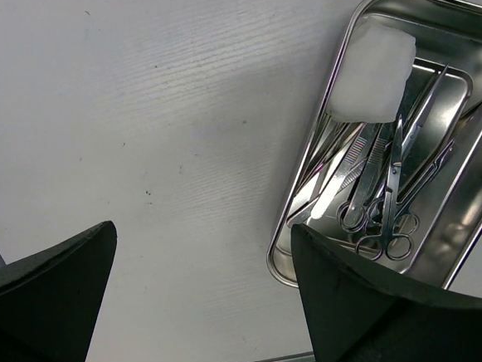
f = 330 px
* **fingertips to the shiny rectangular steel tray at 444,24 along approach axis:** 17.2 cm
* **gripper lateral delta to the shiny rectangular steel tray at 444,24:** Right: 17.4 cm
